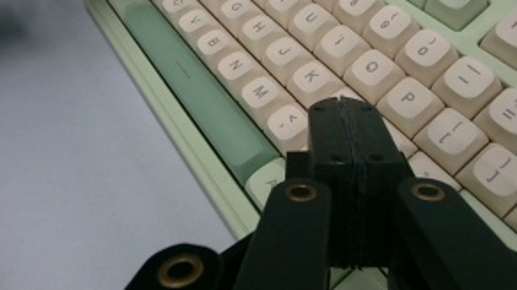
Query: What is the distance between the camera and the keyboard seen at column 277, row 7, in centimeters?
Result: I'd say 17.5 cm.
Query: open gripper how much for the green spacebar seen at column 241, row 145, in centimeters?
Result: About 1.7 cm, judging by the image.
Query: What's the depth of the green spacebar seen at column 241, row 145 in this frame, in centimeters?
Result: Roughly 14.4 cm.
